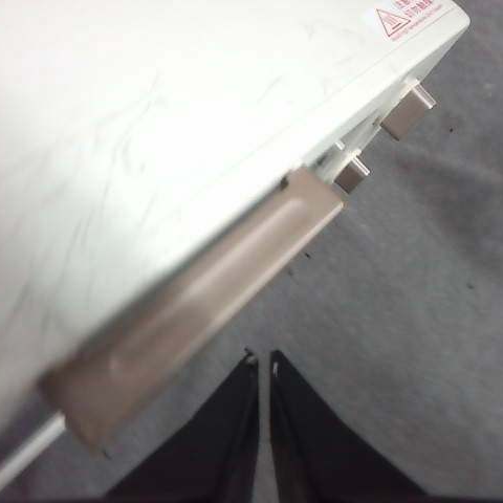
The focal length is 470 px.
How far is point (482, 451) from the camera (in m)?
0.394
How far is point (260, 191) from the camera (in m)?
0.185
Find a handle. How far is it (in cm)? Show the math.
Position in the image: (205, 304)
Edges: (65, 419), (313, 172)
Apparent span = sqrt((313 - 65)^2 + (419 - 172)^2) = 350 px
Physical span: about 13.3 cm
Depth = focal length * physical span / apparent span = 470 * 13.3 / 350 = 17.9 cm
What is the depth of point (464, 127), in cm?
53.8
